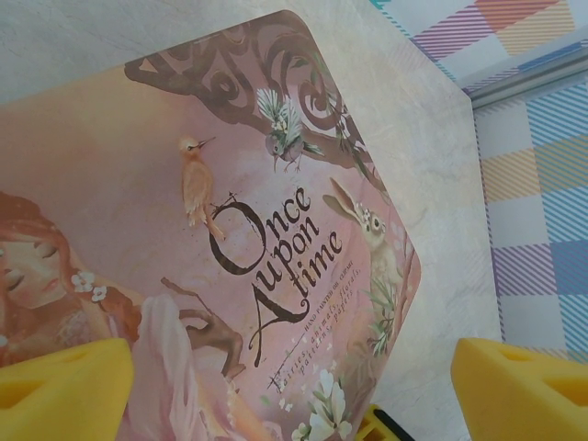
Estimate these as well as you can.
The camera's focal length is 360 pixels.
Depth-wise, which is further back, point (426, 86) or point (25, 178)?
It's point (426, 86).
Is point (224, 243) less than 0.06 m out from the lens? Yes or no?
no
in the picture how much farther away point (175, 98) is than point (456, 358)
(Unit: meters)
0.032 m, approximately.
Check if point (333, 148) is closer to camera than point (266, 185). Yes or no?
no
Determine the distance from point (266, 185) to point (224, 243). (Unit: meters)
Roughly 0.033 m in a straight line.
